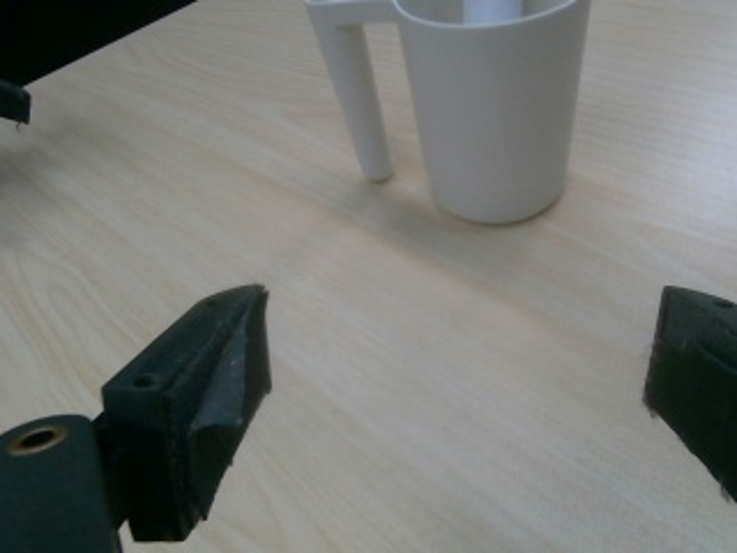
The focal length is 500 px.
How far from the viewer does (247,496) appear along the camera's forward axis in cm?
18.1

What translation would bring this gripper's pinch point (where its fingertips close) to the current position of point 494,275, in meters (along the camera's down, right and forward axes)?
(-0.009, 0.038, 0.110)

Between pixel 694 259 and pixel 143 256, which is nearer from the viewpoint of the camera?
pixel 694 259

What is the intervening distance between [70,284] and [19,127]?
22.6 centimetres

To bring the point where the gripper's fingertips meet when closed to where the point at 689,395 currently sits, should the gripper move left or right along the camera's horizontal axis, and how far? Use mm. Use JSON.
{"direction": "right", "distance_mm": 37}

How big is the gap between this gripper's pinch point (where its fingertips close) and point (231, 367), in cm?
4.9

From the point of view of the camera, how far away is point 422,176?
27.6 cm

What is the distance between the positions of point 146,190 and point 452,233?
0.202 m

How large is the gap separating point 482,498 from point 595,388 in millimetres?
58

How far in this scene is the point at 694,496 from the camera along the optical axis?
5.82 inches

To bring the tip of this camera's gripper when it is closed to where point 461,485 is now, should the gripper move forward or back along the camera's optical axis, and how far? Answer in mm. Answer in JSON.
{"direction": "forward", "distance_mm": 56}

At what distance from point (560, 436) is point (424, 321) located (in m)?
0.072

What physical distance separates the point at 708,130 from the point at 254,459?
0.276m

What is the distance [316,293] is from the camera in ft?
0.779

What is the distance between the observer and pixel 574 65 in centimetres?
18.7

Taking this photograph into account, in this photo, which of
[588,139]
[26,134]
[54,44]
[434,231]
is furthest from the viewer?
[54,44]

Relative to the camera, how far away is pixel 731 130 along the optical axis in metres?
0.249

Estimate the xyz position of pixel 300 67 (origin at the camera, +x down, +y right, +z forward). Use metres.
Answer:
(-0.163, -0.052, 0.397)

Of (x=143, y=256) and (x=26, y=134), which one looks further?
(x=26, y=134)

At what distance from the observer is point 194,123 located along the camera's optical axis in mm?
373

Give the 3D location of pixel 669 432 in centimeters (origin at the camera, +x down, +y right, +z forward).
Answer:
(5.3, 10.3, 16.2)

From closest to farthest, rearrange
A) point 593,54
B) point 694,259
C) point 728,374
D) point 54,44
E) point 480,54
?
point 728,374, point 480,54, point 694,259, point 593,54, point 54,44

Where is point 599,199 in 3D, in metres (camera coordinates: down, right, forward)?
(-0.038, 0.114, 0.237)

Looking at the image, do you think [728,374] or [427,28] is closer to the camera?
[728,374]

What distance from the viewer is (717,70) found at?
0.286 metres

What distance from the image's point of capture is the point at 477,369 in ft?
0.633

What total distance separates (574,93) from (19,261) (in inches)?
12.23
